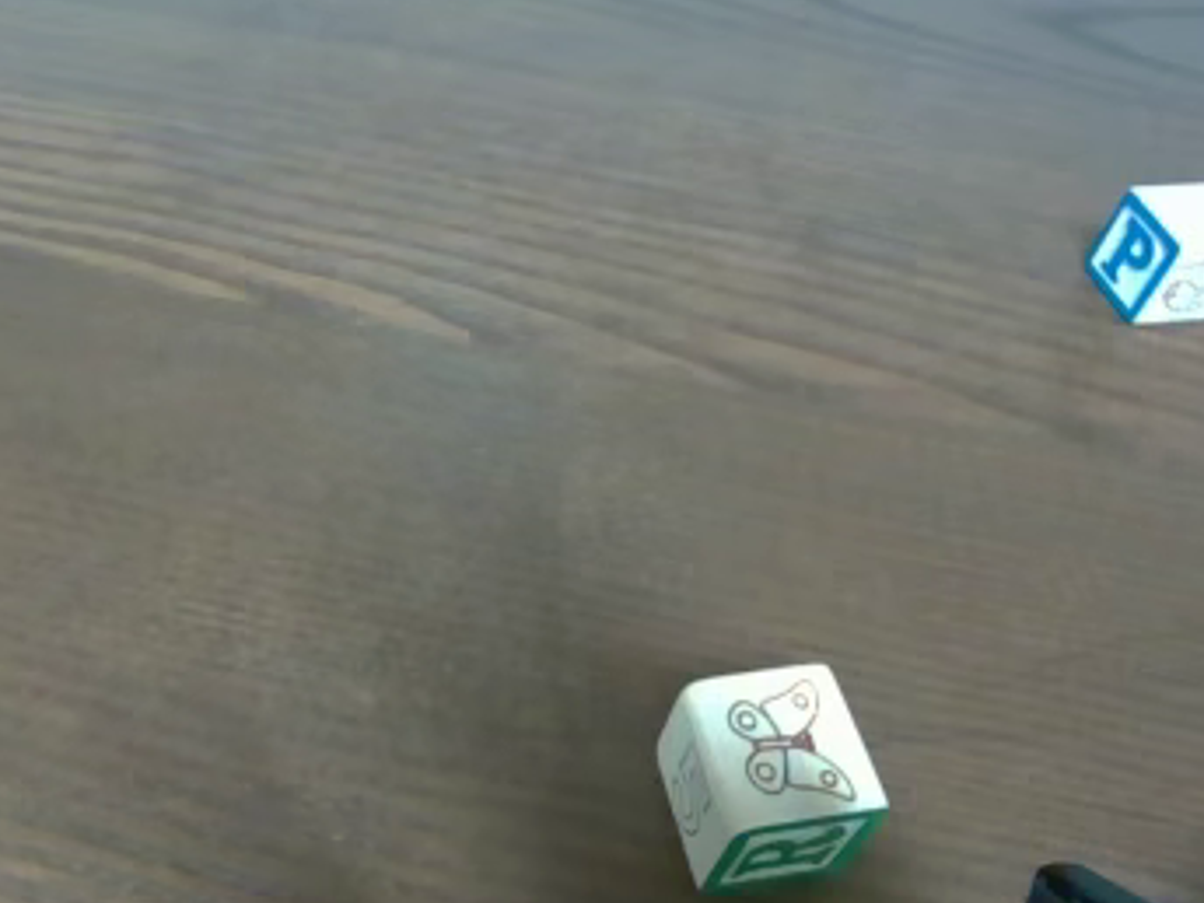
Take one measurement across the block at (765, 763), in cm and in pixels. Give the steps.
Actual size ≈ 3.9 cm
Edges: (738, 676), (801, 877)
Apparent size = √((801 - 738)² + (877 - 676)²) = 211 px
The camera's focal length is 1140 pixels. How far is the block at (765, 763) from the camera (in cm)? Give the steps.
Depth = focal length × actual size / apparent size = 1140 × 3.9 / 211 = 21.1 cm
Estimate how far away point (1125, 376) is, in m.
0.322
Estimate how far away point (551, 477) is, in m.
0.281
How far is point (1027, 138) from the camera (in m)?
0.398
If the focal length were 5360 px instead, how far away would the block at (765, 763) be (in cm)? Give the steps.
Depth = focal length × actual size / apparent size = 5360 × 3.9 / 211 = 99.1 cm
